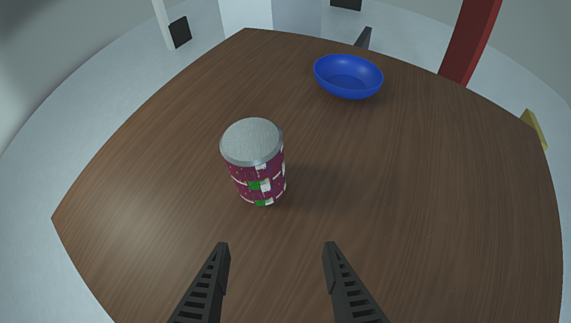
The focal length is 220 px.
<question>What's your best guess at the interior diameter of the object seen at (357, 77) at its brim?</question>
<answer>6 in.</answer>
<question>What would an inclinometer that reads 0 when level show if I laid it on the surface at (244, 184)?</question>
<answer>90 degrees.</answer>
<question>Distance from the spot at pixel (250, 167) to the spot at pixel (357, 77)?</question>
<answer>16 in.</answer>
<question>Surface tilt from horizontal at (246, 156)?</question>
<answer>0 degrees.</answer>
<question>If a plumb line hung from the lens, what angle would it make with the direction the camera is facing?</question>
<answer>35 degrees.</answer>
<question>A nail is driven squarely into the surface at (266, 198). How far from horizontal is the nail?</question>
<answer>0 degrees.</answer>
